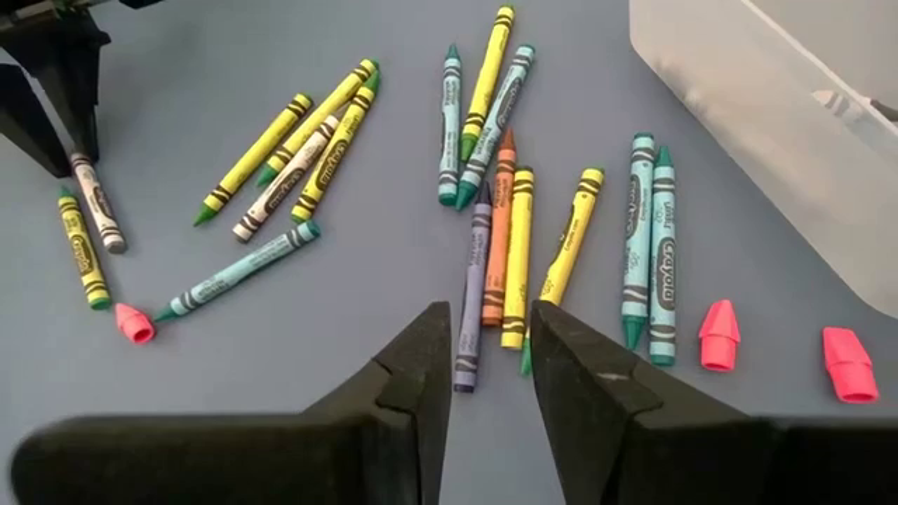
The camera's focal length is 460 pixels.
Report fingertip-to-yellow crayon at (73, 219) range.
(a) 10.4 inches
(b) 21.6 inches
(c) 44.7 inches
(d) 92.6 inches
a
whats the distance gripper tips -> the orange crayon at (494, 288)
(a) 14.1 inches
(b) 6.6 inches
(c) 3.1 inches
c
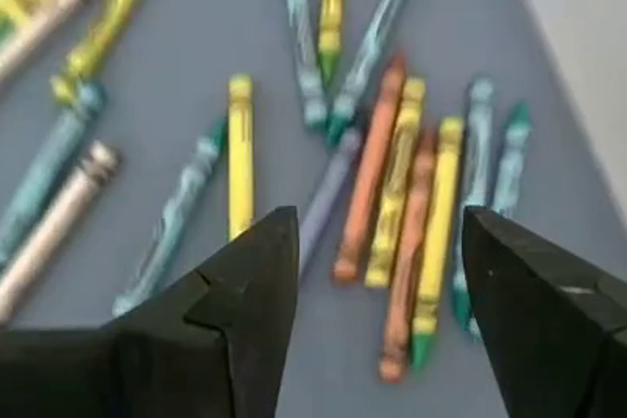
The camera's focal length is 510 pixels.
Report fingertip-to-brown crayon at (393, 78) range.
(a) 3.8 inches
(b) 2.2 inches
a
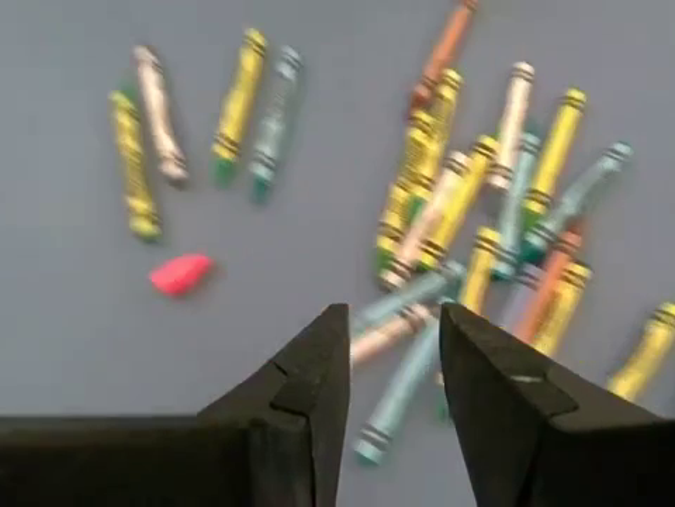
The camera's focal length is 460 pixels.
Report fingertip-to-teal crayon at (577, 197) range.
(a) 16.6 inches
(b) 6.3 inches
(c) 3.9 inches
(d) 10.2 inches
b
